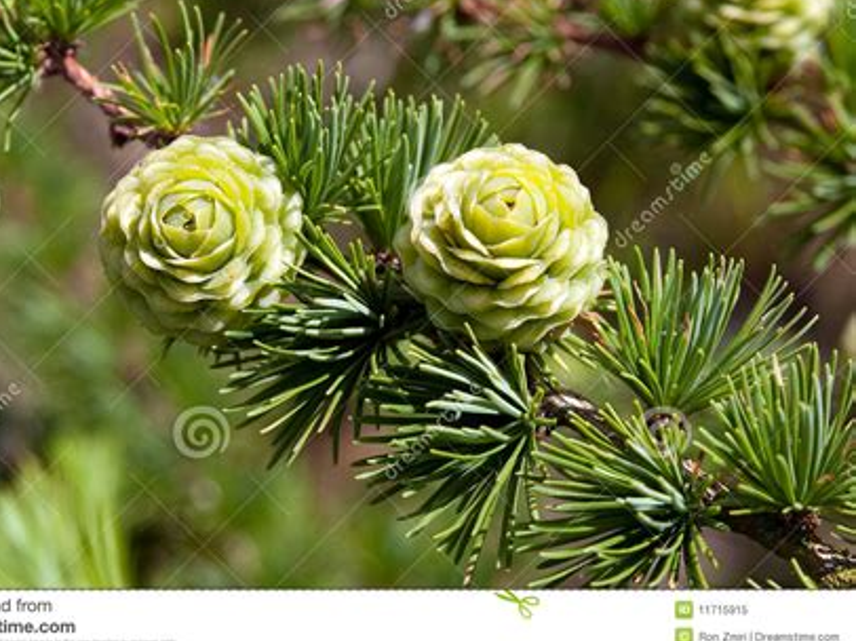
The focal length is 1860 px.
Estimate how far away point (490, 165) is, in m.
0.255
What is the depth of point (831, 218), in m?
0.344
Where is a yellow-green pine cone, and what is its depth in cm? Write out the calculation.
Position in the image: (502, 245)
Endpoints: (410, 205), (599, 287)
Size in pixels = √((599 − 410)² + (287 − 205)²) = 206 px
Real size ≈ 2.8 cm
Distance = focal length × real size ÷ size in pixels = 1860 × 2.8 ÷ 206 = 25.3 cm
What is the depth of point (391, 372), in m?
0.262
